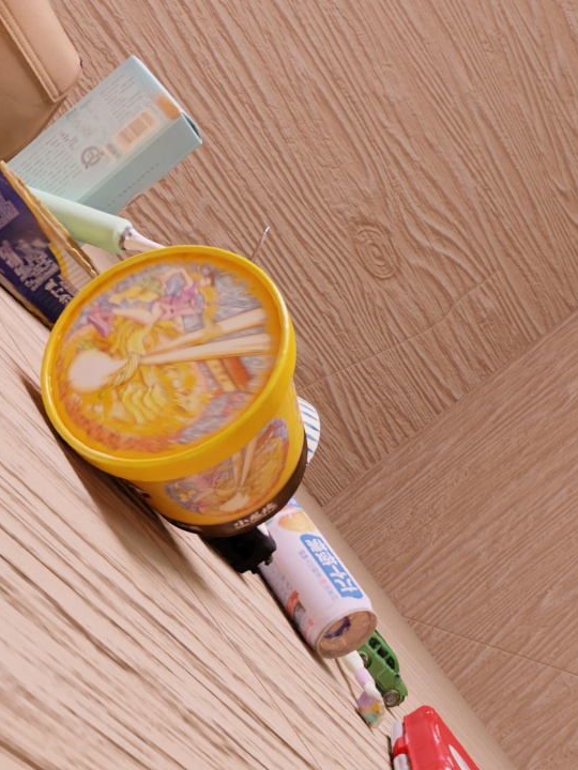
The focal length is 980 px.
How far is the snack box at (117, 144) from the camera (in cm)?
77.1
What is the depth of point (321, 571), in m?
0.694
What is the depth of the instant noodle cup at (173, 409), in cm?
48.6
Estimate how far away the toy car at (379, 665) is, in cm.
84.8
